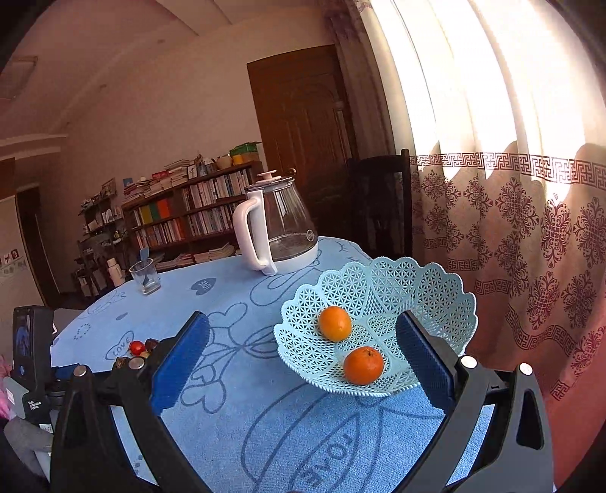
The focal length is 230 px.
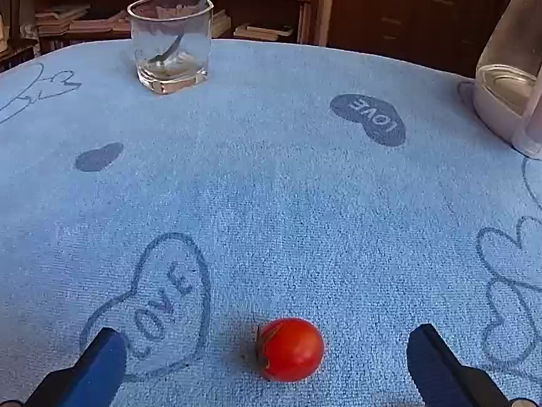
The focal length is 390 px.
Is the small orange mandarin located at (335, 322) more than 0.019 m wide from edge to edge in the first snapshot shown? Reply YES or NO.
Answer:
YES.
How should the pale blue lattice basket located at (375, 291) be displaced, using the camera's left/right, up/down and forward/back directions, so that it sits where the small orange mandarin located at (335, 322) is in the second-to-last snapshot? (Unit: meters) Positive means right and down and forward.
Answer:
(-0.064, 0.024, -0.055)
